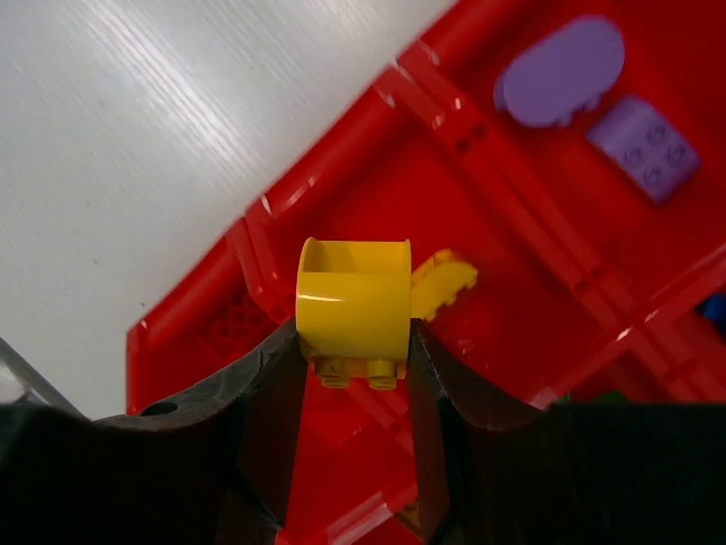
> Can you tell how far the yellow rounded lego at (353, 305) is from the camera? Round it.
roughly 0.12 m
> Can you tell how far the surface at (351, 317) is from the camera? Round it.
roughly 0.13 m
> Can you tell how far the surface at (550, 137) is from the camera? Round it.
roughly 0.27 m
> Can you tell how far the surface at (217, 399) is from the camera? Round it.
roughly 0.08 m
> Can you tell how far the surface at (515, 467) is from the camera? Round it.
roughly 0.04 m
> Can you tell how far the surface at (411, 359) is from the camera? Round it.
roughly 0.12 m
